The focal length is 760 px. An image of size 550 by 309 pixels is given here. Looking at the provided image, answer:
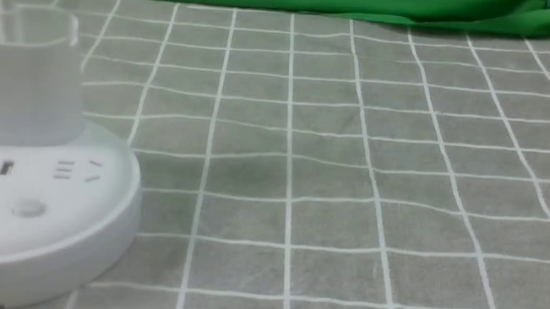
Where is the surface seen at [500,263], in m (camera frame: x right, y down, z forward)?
(0.112, 0.054, 0.380)

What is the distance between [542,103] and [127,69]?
0.928ft

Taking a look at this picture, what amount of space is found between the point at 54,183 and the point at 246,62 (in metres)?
0.219

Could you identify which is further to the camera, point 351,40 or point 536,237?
point 351,40

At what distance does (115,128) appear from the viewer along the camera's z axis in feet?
1.469

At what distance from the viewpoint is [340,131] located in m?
0.473

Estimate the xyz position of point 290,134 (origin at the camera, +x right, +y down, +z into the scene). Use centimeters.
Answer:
(0.9, -1.2, 46.2)

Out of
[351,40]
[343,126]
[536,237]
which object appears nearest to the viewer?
[536,237]

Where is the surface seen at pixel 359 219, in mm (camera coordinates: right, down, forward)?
(44, 34, 398)

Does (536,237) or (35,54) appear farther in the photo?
(536,237)

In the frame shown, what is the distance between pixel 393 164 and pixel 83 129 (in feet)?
0.581

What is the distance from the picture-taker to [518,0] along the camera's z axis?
61.8 cm

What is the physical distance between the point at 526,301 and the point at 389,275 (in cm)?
6.5

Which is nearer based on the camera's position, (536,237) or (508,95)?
(536,237)

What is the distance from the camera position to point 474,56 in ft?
1.918

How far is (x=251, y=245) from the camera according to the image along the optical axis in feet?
1.222

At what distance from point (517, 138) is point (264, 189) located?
0.583 feet

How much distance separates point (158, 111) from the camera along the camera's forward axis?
18.48 inches

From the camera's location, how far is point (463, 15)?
622 mm

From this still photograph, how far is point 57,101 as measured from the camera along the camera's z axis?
1.209 feet

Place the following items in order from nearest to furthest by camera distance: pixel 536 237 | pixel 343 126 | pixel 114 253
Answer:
pixel 114 253
pixel 536 237
pixel 343 126

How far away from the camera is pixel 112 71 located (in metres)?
0.507

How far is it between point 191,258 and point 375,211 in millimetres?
105
